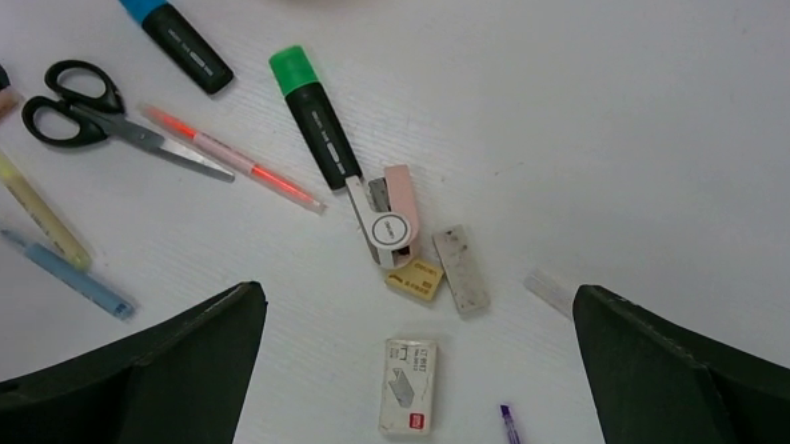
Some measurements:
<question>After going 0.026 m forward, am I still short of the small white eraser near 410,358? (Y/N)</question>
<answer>Y</answer>
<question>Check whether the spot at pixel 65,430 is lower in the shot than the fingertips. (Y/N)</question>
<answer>Y.</answer>
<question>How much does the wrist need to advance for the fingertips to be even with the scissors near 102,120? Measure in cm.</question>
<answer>I'd say 20.8 cm.</answer>
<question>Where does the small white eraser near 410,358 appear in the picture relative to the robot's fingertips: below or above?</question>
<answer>The small white eraser near 410,358 appears below the robot's fingertips in the picture.</answer>
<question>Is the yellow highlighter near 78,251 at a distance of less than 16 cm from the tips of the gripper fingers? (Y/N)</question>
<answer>N</answer>
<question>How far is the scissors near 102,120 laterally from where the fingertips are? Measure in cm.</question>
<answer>22.0 cm left or so.</answer>
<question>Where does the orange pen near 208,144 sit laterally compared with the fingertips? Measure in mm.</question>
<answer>Probably 141 mm left.</answer>
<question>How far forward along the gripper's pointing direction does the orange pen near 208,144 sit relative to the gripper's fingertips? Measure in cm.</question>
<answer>18.9 cm from the fingertips.</answer>
